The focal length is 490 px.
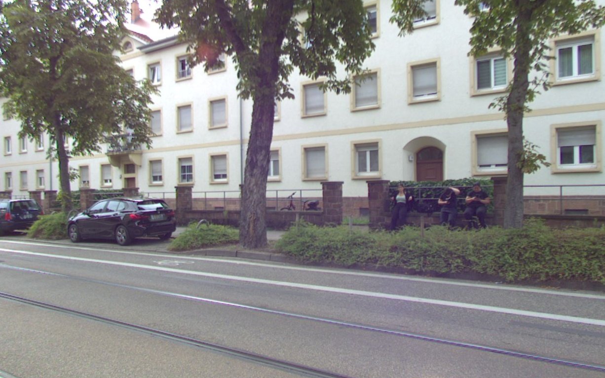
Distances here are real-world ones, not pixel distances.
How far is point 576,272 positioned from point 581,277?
86 millimetres

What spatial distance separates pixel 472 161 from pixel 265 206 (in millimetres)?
10319

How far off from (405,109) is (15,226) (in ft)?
54.2

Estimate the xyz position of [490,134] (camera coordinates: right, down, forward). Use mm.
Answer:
(7114, -2023, 19145)

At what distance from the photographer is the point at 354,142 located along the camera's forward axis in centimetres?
2228

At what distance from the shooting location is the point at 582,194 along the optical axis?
17371 mm

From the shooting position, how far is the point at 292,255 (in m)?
10.7

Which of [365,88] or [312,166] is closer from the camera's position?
[365,88]

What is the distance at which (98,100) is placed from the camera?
1635cm

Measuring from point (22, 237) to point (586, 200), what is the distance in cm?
2051

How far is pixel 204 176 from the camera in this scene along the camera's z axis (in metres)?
27.8

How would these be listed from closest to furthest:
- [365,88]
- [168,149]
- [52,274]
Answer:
1. [52,274]
2. [365,88]
3. [168,149]

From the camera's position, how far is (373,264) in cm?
957

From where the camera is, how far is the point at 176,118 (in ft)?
95.1

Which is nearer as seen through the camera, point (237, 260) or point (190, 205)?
point (237, 260)

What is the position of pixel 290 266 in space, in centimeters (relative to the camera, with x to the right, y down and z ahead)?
(-25, 153, 997)

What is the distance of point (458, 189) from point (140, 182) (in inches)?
895

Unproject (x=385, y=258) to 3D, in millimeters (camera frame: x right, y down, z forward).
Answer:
(1585, 1295, 9531)

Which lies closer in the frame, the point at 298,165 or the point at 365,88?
the point at 365,88

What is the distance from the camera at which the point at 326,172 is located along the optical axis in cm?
2305

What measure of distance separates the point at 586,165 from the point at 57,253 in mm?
17011

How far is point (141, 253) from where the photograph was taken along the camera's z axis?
41.7ft

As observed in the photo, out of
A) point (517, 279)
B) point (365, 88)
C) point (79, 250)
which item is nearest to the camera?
point (517, 279)
